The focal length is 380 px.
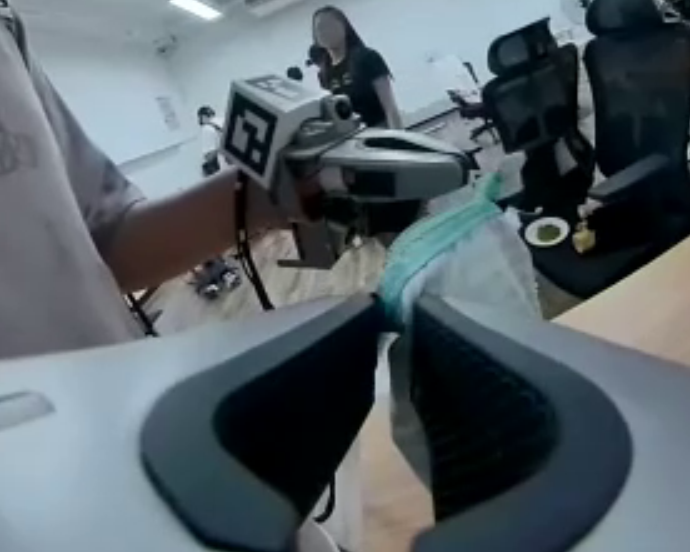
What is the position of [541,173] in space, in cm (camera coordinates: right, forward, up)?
(85.9, 148.1, 40.2)

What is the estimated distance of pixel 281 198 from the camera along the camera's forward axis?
0.295 metres

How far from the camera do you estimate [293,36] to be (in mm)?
4874

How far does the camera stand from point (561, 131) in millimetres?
1359

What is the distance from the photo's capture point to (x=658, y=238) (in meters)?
0.893

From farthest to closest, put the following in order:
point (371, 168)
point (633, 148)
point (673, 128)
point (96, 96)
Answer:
1. point (96, 96)
2. point (633, 148)
3. point (673, 128)
4. point (371, 168)

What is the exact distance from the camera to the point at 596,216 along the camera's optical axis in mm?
1084

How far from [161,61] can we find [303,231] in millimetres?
6406

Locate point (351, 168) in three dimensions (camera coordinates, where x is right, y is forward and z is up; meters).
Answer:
(0.003, 0.265, 0.076)

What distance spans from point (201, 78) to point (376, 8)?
298.7 centimetres

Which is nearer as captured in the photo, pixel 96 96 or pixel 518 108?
pixel 518 108

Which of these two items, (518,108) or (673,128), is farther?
(518,108)

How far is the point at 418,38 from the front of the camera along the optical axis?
472.3 centimetres

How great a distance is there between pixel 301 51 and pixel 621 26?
5162 millimetres

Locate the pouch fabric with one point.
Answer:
(443,246)

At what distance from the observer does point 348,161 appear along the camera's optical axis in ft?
0.864

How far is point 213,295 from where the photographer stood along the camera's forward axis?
3.792m

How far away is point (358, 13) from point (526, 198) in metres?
4.658
